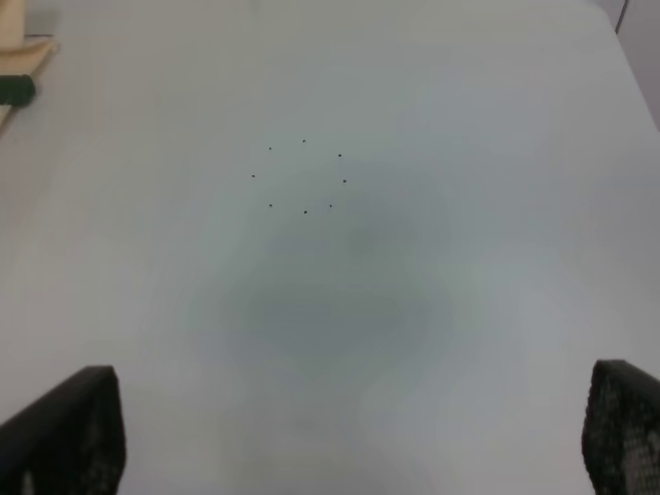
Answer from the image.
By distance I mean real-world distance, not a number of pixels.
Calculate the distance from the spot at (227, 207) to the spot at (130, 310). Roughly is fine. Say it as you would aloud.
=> twelve centimetres
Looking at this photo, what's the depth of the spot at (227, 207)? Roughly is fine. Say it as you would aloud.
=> fifty-one centimetres
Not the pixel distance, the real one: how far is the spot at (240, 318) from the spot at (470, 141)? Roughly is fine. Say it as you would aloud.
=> twenty-seven centimetres
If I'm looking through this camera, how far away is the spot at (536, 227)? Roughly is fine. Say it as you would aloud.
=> fifty centimetres
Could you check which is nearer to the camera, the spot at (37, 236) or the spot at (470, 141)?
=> the spot at (37, 236)
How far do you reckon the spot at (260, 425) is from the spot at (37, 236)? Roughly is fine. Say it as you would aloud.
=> twenty-three centimetres
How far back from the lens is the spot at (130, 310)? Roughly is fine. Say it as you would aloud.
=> forty-four centimetres
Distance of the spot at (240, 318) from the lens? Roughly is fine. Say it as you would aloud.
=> forty-four centimetres
